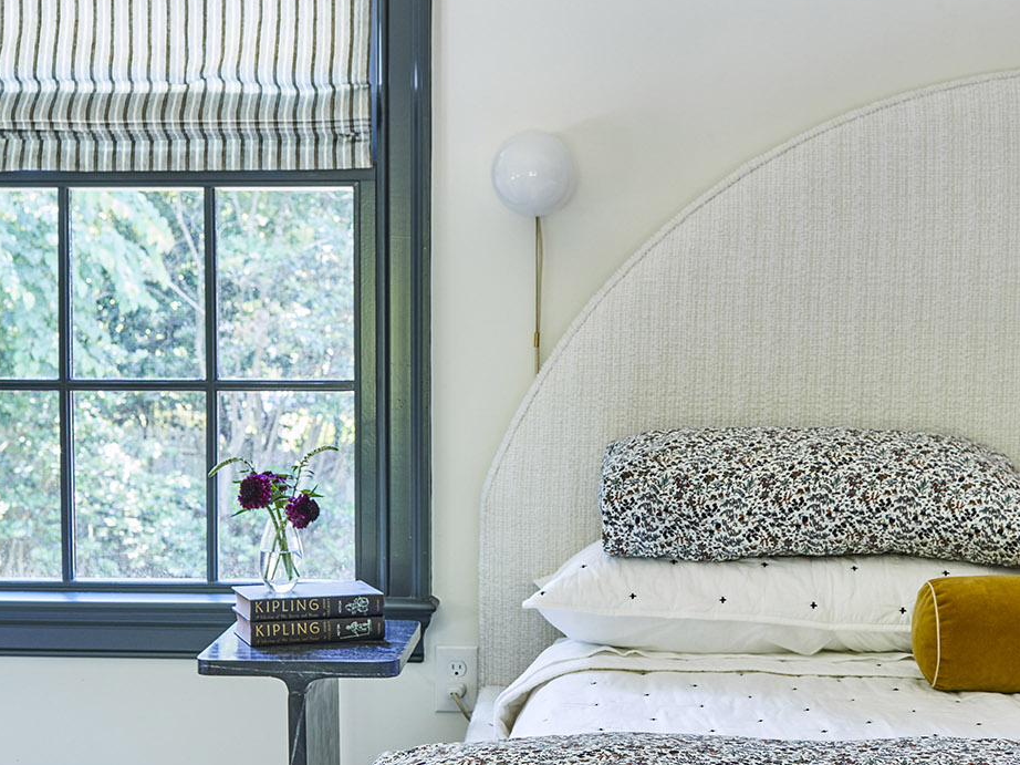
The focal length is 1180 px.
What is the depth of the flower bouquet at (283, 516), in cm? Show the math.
Edges: (336, 445), (272, 591)
Real span ≈ 30.7 cm
Span in the image = √((336 - 272)² + (591 - 445)²) = 159 px
Depth = focal length · real span / span in the image = 1180 · 30.7 / 159 = 227.8 cm
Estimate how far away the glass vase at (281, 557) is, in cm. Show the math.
Edges: (283, 524), (283, 594)
Real span ≈ 13.5 cm
Span in the image = 594 - 524 = 70 px
Depth = focal length · real span / span in the image = 1180 · 13.5 / 70 = 227.6 cm
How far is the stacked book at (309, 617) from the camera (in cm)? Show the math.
Edges: (235, 614), (383, 607)
Real span ≈ 26.7 cm
Span in the image = √((383 - 235)² + (614 - 607)²) = 148 px
Depth = focal length · real span / span in the image = 1180 · 26.7 / 148 = 212.9 cm
